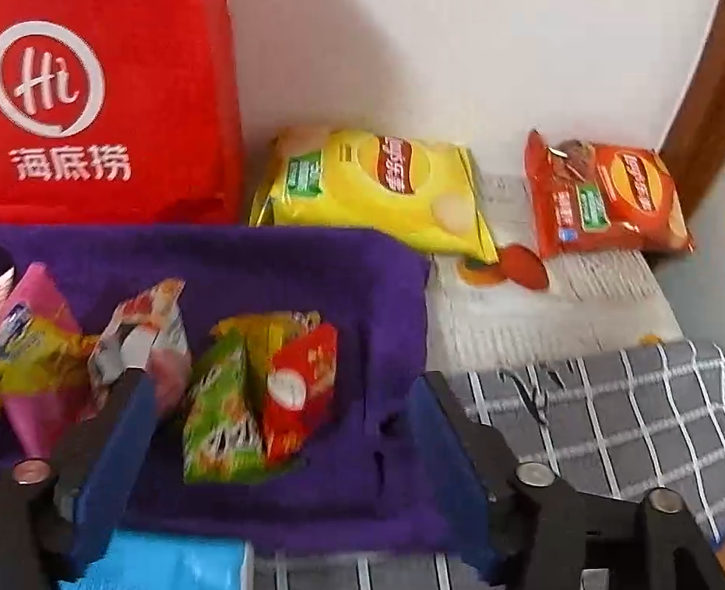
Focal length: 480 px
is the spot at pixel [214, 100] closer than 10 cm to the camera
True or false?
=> false
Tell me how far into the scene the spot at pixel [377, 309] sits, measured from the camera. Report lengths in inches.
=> 12.2
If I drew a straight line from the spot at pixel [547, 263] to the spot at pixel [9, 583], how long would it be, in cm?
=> 41.2
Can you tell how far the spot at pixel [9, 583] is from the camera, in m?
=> 0.044
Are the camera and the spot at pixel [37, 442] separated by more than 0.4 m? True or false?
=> false
